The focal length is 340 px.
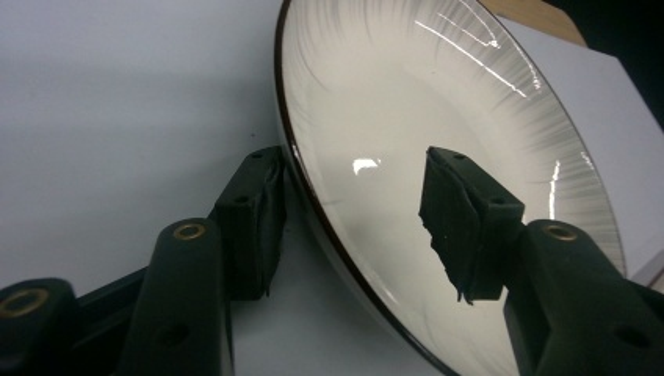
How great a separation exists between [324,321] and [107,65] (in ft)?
0.331

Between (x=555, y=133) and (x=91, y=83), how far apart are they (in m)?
0.210

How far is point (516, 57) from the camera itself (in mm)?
184

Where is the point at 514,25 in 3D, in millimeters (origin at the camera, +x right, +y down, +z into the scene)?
(164, -146, 304)

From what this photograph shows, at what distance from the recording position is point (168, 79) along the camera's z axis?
0.108 metres

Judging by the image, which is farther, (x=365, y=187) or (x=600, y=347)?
(x=365, y=187)

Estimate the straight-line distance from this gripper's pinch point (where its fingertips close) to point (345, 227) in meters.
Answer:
0.018

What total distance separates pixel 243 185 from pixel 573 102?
345 mm

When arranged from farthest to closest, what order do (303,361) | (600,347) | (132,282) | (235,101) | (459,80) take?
(459,80) > (235,101) > (303,361) > (132,282) > (600,347)

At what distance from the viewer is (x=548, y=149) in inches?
7.29

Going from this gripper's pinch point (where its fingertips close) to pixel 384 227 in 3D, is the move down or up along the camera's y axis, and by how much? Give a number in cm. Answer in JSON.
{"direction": "down", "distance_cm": 1.9}

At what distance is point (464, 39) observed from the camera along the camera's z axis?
0.180m

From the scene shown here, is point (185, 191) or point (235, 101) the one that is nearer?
point (185, 191)

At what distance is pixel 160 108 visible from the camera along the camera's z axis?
0.103 metres

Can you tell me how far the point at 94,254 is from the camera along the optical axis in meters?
0.080

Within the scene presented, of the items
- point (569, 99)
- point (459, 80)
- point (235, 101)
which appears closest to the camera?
point (235, 101)

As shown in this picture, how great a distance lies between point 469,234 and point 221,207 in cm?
5.6

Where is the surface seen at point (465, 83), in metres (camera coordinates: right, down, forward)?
(0.074, -0.058, 0.187)

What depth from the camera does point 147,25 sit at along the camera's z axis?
4.38 inches

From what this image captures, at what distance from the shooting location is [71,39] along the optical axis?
0.096 m

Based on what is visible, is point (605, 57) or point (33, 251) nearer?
point (33, 251)

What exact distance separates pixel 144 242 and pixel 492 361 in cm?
11.6

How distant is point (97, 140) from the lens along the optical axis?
0.090m

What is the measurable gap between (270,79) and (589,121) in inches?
12.73

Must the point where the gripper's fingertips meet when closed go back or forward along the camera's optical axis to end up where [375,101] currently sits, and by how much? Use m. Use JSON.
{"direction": "forward", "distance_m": 0.045}

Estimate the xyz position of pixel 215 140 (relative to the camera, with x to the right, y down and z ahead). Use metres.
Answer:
(-0.037, -0.015, 0.109)

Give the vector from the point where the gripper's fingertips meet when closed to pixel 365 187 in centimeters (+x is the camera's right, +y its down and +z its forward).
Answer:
(0.8, 0.4, 1.9)
